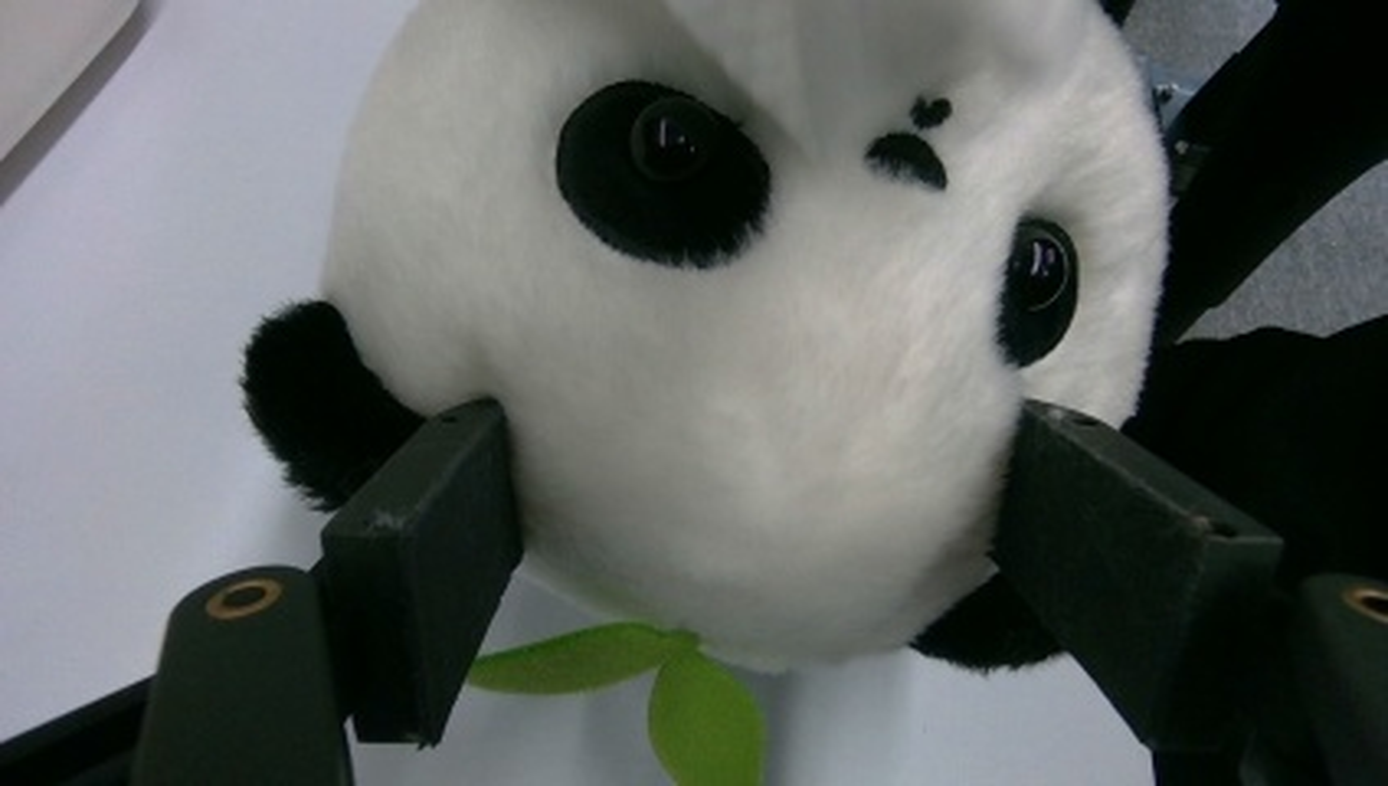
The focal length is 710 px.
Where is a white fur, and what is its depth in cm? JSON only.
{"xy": [764, 404], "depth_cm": 7.9}
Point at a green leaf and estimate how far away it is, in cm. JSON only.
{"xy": [705, 715], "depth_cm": 10.6}
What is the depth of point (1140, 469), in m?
0.069
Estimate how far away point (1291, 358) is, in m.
0.292
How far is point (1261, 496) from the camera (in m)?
0.242
